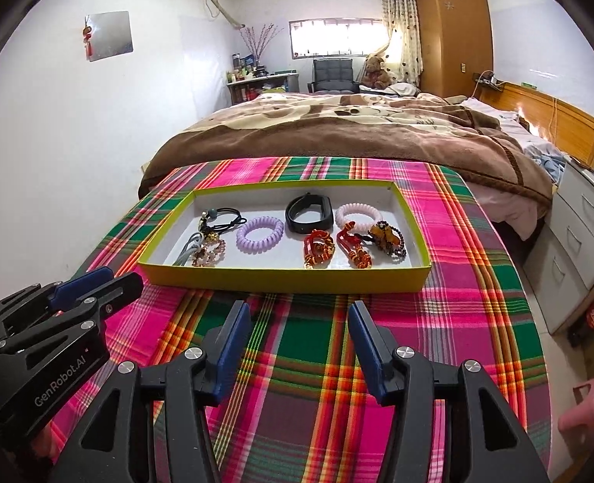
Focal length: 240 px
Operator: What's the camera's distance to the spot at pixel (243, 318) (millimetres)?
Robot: 105 mm
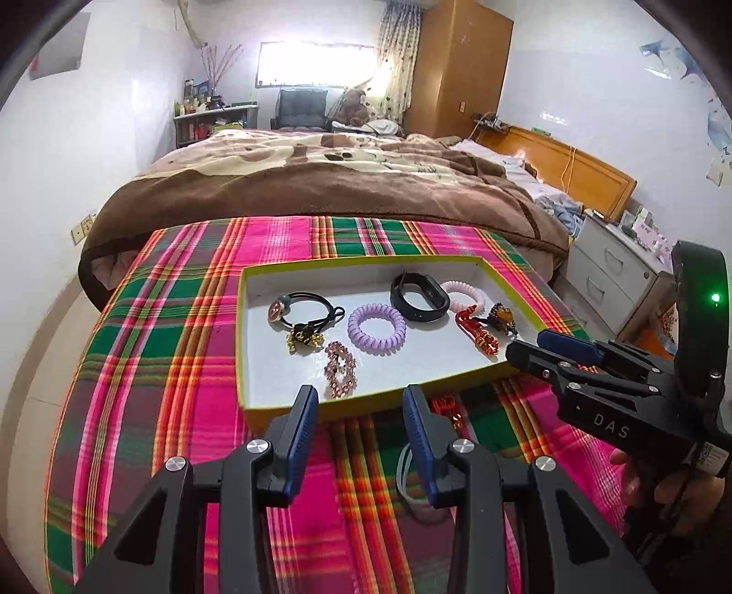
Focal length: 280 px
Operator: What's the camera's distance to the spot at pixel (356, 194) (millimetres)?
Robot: 708 mm
